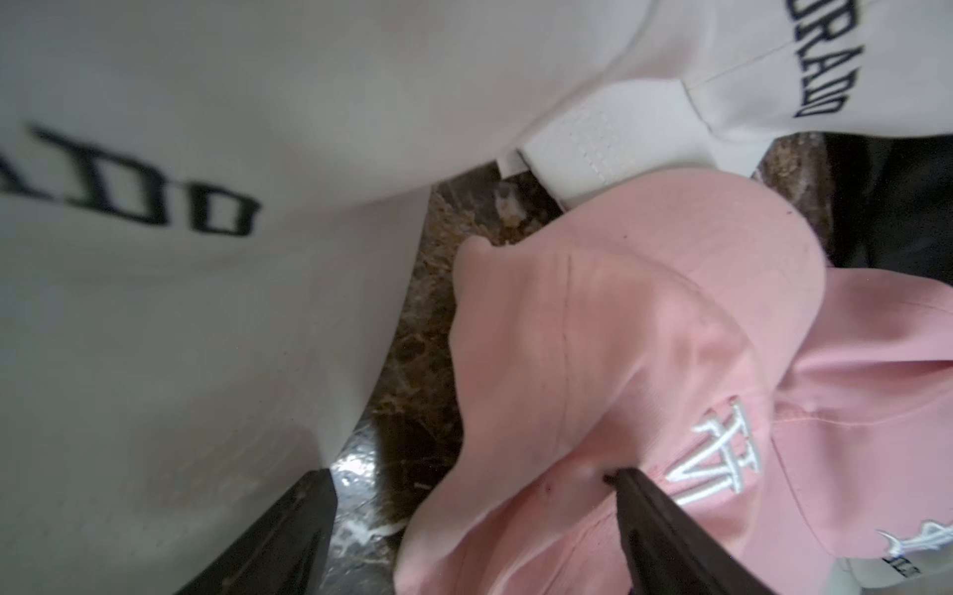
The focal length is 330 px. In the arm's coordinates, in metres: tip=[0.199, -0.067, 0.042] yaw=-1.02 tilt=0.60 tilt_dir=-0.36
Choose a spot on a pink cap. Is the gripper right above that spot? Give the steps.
Pink cap: pixel (630, 327)
Spot straight below the gripper: (429, 429)
Gap right in the image: about 0.027 m
Gap up in the image: about 0.046 m
Image right, in the arm's axes = (cos(yaw), sin(yaw)) = (cos(-1.02), sin(-1.02)) = (0.523, -0.852)
Image up, in the arm's axes = (-sin(yaw), cos(yaw)) = (0.852, 0.523)
Move = gap right * image right + gap up * image up = 0.027 * (0.523, -0.852) + 0.046 * (0.852, 0.523) = (0.053, 0.001) m
Goal = tip + move = (0.199, -0.067) + (0.053, 0.001) = (0.252, -0.066) m
Distance to move = sqrt(0.053^2 + 0.001^2) = 0.053 m
Lined up (within 0.02 m)? 0.053 >= 0.02, so no
